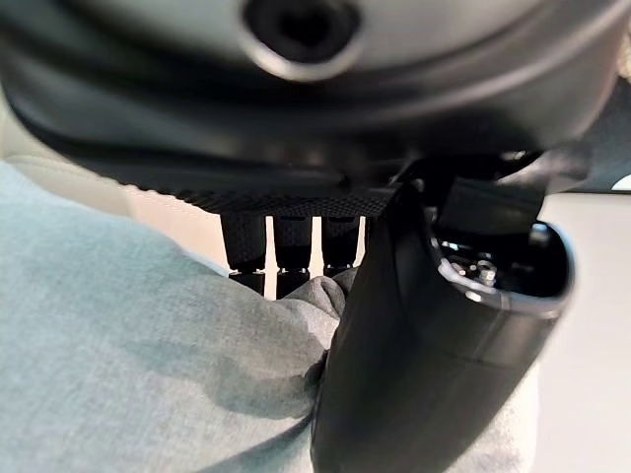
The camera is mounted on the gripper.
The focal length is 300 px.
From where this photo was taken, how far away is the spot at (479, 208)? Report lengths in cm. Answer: about 6.8 centimetres
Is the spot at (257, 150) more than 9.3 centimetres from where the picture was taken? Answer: nope
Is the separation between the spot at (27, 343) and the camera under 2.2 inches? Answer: nope
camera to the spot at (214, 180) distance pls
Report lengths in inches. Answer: about 2.9 inches
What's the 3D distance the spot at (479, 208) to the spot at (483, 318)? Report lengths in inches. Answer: about 1.0 inches
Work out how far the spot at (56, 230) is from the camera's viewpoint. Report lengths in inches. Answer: about 4.5 inches
